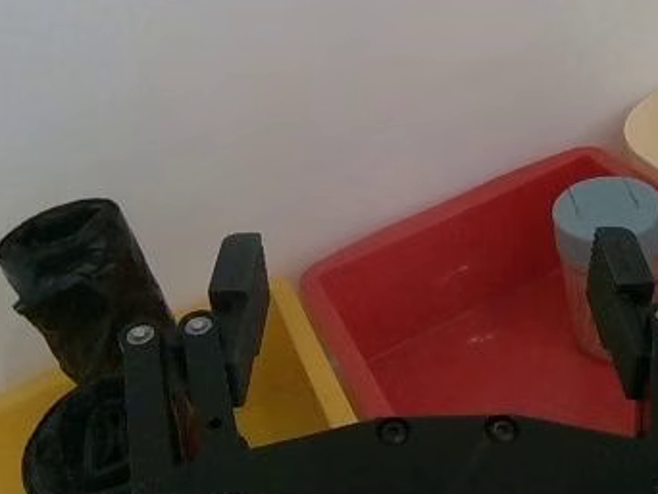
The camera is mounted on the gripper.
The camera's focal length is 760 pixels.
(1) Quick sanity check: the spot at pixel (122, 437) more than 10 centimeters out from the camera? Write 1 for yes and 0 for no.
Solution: 1
